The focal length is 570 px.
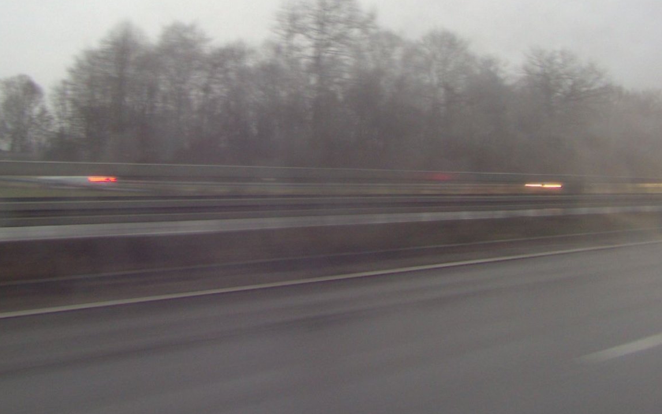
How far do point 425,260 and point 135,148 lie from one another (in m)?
4.82

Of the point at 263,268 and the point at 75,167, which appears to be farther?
the point at 263,268

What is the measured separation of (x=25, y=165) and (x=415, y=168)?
7681 mm

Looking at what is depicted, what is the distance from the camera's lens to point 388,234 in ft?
34.9

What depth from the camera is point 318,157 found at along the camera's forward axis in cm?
1021

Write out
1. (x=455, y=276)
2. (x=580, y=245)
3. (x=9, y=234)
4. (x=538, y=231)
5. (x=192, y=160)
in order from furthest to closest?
1. (x=538, y=231)
2. (x=580, y=245)
3. (x=192, y=160)
4. (x=455, y=276)
5. (x=9, y=234)

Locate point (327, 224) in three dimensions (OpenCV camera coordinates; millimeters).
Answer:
(-99, 329, 11187)

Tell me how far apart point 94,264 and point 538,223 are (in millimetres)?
10074

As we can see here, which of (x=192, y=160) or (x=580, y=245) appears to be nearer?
(x=192, y=160)

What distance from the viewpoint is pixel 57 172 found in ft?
24.2

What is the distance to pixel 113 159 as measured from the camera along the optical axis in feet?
25.9

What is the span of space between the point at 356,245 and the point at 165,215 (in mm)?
3286

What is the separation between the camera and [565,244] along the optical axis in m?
12.2

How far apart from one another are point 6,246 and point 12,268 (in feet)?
3.03

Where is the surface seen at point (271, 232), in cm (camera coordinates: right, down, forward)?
(-104, 42, 976)

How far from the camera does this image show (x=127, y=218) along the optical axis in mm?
7984

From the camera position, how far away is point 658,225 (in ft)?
57.4

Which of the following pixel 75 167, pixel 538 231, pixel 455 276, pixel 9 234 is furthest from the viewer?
pixel 538 231

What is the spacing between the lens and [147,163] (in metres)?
8.21

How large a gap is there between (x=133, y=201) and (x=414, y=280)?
13.4ft

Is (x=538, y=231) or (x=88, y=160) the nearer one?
(x=88, y=160)

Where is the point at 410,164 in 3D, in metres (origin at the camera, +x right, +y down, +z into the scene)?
(1.60, -0.85, 12.00)

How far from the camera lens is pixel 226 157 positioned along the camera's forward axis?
9.22m
